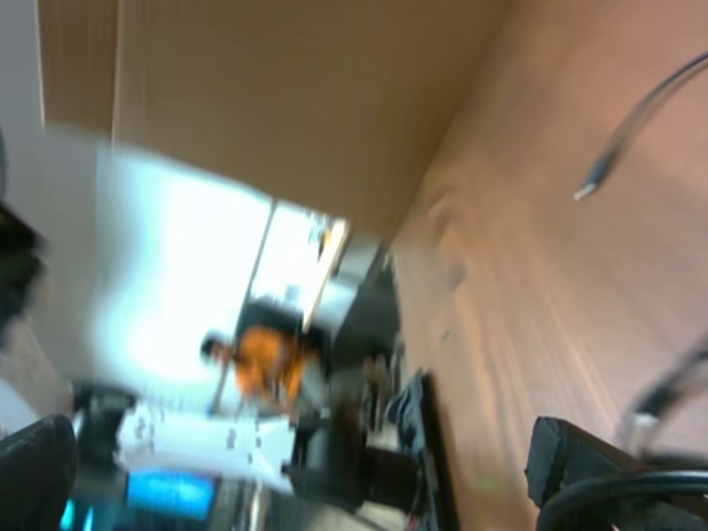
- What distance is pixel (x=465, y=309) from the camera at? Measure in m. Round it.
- Roughly 0.60 metres
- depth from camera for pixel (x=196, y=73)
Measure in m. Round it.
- Roughly 0.83 metres
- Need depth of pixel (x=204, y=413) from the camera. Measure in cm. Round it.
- Roughly 354 centimetres
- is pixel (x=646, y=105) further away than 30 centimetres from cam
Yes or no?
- Yes
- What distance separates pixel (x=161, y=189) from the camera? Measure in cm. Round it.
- Roughly 257 centimetres
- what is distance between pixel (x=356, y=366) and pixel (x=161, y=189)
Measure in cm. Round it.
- Roughly 155 centimetres
